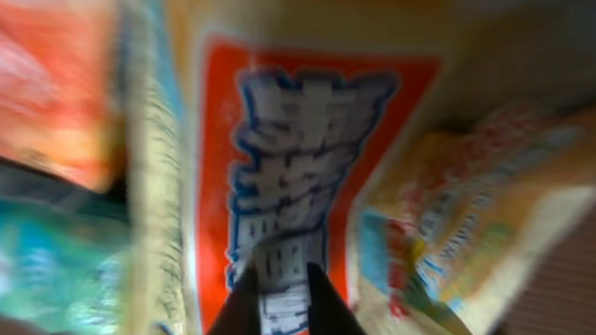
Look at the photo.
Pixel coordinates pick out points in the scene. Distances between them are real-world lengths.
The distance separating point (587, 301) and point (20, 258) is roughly 18.1 centimetres.
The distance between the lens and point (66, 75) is 8.8 centimetres.
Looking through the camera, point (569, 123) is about 10.2 centimetres away.
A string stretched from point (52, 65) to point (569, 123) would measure 13.1 centimetres.
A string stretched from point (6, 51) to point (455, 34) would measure 11.0 centimetres.
